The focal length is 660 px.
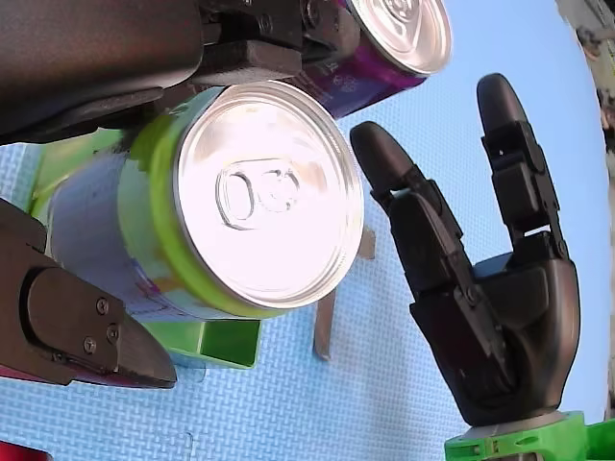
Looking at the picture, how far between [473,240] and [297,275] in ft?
1.03

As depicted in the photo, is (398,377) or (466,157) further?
(466,157)

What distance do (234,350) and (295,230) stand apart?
12.5 cm

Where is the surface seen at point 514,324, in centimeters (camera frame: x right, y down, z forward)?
(10.1, 2.5, 24.2)

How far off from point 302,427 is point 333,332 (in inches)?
2.16

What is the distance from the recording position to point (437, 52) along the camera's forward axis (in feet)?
0.66

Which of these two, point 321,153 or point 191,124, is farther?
point 321,153

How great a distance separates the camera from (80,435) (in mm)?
255

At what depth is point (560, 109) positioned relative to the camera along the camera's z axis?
23.17 inches

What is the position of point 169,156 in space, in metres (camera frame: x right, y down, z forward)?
(-0.021, -0.024, 0.141)

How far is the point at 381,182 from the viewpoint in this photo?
261 millimetres

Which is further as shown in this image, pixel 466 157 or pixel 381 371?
pixel 466 157

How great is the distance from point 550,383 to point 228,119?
168 millimetres

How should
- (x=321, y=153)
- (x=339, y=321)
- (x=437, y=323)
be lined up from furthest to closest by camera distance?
1. (x=339, y=321)
2. (x=437, y=323)
3. (x=321, y=153)

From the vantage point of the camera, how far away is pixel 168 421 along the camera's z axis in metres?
0.28

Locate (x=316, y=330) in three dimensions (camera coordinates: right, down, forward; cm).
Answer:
(2.7, 3.6, 34.0)

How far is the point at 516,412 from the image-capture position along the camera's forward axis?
0.23 m

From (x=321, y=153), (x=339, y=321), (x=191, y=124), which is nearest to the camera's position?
(x=191, y=124)

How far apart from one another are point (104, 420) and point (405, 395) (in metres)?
0.19

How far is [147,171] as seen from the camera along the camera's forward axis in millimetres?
146

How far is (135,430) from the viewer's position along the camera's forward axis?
0.889 feet

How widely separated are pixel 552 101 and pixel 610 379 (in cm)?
30.5

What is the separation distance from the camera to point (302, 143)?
0.16 meters
